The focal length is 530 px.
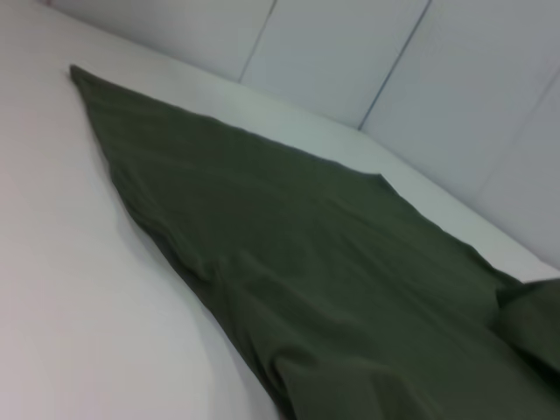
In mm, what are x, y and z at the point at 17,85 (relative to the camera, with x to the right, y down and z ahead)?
(-243, -122, 511)

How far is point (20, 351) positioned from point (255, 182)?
380 mm

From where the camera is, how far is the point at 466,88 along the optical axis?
1189mm

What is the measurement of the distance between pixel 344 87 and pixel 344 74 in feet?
0.102

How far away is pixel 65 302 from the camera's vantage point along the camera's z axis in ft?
0.859

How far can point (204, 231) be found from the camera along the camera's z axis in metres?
0.408

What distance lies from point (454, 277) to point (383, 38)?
0.848 metres

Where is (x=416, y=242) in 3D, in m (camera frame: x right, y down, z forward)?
(0.176, 0.036, 0.662)

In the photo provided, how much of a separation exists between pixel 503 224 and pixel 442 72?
39.8 cm

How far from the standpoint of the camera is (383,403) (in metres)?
0.272

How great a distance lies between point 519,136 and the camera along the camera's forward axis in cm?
107.7

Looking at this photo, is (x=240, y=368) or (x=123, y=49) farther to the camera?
(x=123, y=49)

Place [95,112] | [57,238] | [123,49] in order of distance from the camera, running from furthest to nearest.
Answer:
[123,49]
[95,112]
[57,238]

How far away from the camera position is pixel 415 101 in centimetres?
128.8

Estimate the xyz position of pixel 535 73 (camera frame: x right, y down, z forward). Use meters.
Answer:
(0.521, -0.279, 1.071)

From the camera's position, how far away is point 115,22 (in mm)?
975

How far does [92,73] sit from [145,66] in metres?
0.196

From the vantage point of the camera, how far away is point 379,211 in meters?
0.719

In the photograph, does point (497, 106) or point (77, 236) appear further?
point (497, 106)

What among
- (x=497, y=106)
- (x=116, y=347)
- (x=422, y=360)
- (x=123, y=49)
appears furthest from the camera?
(x=497, y=106)

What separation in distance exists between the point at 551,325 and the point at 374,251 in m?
0.173

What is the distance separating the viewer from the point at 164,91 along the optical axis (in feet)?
2.543

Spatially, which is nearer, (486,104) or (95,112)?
(95,112)
